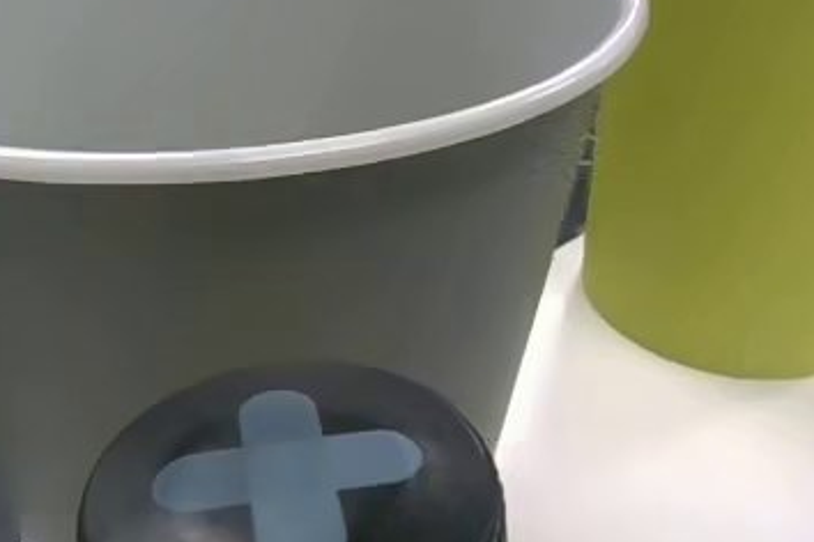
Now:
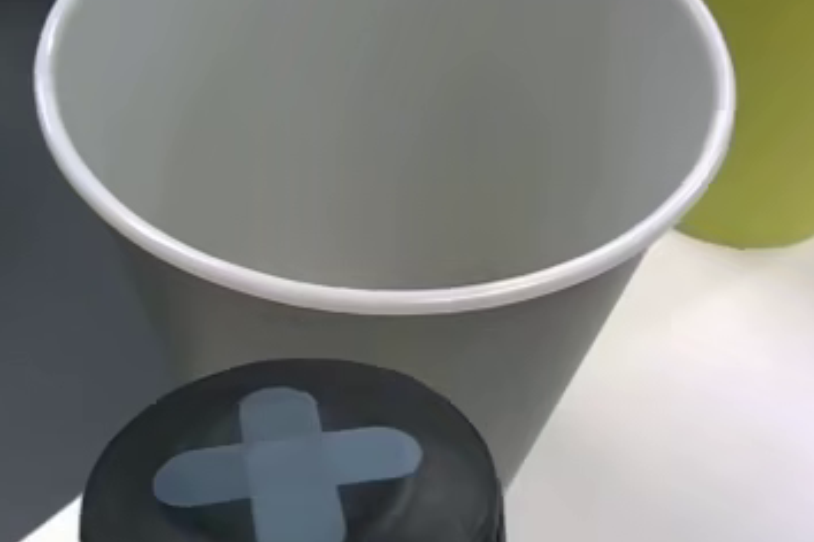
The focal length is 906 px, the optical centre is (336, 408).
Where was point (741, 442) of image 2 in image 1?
out of view
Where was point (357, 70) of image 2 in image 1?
[255, 112]
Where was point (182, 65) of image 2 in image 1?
[32, 74]
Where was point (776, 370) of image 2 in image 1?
[787, 510]
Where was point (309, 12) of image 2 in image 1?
[193, 37]
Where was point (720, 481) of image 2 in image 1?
out of view
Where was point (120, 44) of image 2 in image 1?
out of view
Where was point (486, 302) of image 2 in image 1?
[227, 169]
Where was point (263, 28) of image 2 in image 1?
[138, 50]
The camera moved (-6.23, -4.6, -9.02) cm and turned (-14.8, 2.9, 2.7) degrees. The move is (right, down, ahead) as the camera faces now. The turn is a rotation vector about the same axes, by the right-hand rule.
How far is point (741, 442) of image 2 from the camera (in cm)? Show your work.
Same point in image 1: out of view, so can't triangulate
Depth by eye ≈ 46.1 cm
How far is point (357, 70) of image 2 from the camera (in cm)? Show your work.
Same point in image 1: (255, 112)
Lens distortion: small
Corrected for the turn = (255, 112) rotated by (14.8, -2.9, -2.7) degrees = (173, -175)
Shift in y = -175 - 70 = -245 px
Pixels from centre = -175 - 408 = -583 px
Depth = (focal length × move down - pixels from centre × move ahead) / shift = (906 × (-4.6) - (-583) × (-9.02)) / (-245) = (-4167.6 - 5258.66) / (-245) = -9426.26 / (-245) = 38.5 cm
